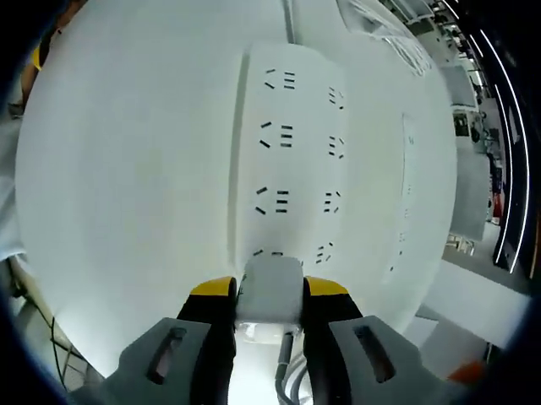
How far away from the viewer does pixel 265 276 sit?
0.324 feet

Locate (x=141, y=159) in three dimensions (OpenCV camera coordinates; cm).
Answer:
(-9.8, -3.3, 10.9)

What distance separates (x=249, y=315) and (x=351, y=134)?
184 mm

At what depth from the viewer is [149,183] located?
115 millimetres

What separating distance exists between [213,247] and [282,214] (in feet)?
0.218

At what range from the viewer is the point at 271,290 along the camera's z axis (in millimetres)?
89

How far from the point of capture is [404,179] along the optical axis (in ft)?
0.724

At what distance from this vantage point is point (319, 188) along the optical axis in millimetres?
127

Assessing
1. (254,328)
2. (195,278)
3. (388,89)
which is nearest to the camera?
(254,328)

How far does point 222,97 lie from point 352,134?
0.133m

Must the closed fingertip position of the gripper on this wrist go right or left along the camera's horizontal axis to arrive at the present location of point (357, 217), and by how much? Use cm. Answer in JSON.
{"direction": "right", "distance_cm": 9.0}

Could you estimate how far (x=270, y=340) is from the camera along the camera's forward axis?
7.8 centimetres

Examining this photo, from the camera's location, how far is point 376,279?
0.783 ft

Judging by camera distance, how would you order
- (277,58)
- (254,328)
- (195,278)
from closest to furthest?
(254,328) → (277,58) → (195,278)

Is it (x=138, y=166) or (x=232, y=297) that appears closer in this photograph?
(x=232, y=297)

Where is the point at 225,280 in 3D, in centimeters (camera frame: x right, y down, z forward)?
(-2.5, 4.5, 9.4)

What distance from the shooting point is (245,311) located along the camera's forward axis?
7.5 cm

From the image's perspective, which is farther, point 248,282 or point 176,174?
point 176,174

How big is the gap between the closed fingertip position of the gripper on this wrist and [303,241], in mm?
30

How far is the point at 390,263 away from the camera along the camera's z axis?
0.248m

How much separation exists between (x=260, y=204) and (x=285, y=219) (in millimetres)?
20

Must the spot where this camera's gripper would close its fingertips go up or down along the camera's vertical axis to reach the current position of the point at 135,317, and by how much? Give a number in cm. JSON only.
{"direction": "down", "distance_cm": 7.3}

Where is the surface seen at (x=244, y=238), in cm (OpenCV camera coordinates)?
(-1.7, 2.5, 12.3)

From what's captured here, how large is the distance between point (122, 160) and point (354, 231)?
0.793 feet

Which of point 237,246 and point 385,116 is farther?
point 385,116

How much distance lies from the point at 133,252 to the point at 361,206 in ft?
0.780

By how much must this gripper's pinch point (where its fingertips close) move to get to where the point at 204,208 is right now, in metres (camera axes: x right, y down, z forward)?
(-0.061, -0.050, 0.006)
